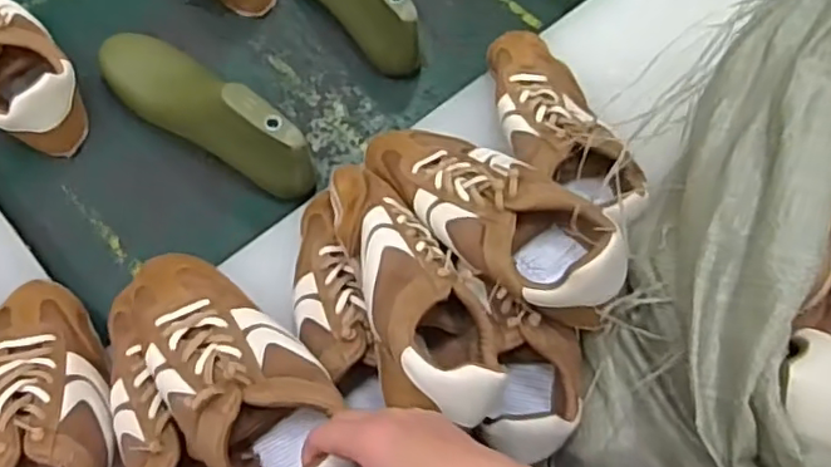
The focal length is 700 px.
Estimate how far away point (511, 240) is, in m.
0.567
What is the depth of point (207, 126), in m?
0.676
